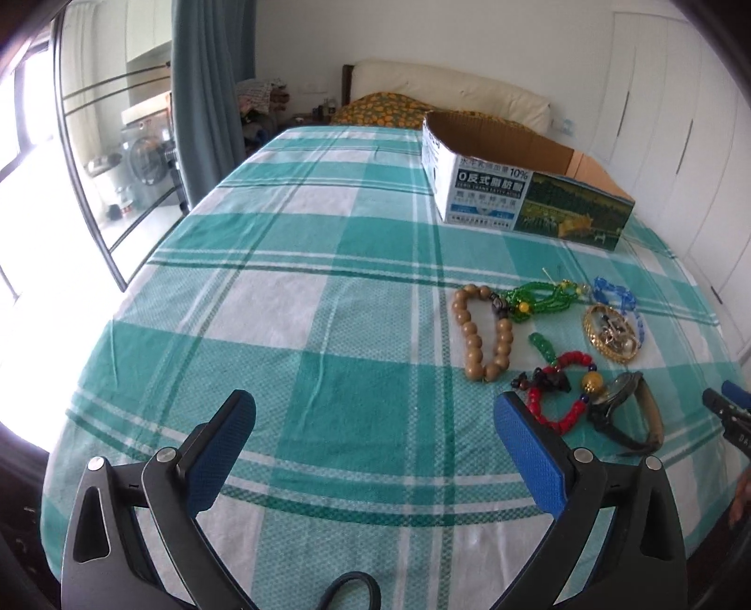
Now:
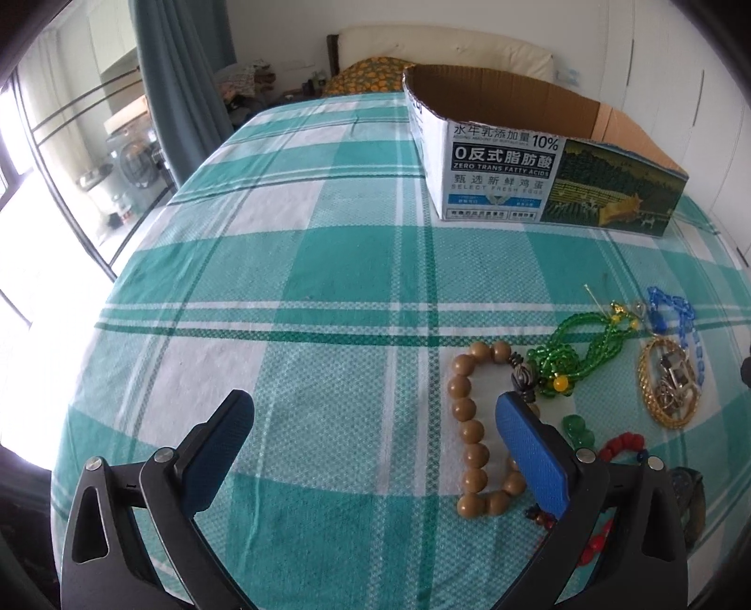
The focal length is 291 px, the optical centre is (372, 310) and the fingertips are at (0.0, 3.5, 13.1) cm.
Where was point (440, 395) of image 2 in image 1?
[447, 311]
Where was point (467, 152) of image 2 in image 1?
[467, 176]
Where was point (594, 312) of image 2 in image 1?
[549, 283]
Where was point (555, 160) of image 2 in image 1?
[524, 186]
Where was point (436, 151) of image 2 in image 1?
[447, 174]
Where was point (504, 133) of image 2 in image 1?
[492, 165]
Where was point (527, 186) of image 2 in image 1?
[504, 203]
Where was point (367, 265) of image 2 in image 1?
[395, 241]
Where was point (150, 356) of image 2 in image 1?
[220, 282]
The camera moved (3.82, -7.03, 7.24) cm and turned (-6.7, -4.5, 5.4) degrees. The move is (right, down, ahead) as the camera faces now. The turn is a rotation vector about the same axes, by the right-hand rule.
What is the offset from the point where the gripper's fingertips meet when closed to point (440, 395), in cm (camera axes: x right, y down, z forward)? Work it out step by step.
In image 1: (447, 311)
Lens distortion: small
With the camera's turn undone = (447, 311) rotated by (6.7, 4.5, -5.4) degrees = (471, 268)
Parallax in y = 268 - 395 = -127 px
Pixels from centre = 268 - 310 = -42 px
Depth = (focal length · move down - pixels from centre · move ahead) / parallax = (291 · (-7.03) - (-42) · 7.24) / (-127) = (-2045.73 - (-304.08)) / (-127) = -1741.65 / (-127) = 13.7 cm
Right of the camera ≈ 3.4 cm
Down from the camera ≈ 4.2 cm
From the fingertips = (right, down, depth) - fingertips = (3.4, 4.2, 13.7) - (0.0, 3.5, 13.1) = (3.4, 0.7, 0.6) cm
Between the fingers? maybe
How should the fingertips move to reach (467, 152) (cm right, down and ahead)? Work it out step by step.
In image 1: (467, 176)
Lens distortion: too large to triangulate
Estimated depth ≈ 16.0 cm
Right of the camera ≈ 6.1 cm
Down from the camera ≈ -10.2 cm
From the fingertips = (right, down, depth) - fingertips = (6.1, -10.2, 16.0) - (0.0, 3.5, 13.1) = (6.1, -13.7, 2.9) cm
Between the fingers? no
